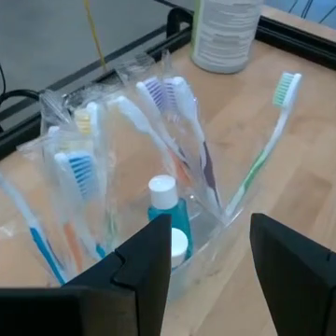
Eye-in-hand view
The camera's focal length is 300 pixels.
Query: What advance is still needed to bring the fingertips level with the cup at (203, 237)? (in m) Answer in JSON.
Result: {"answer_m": 0.182}
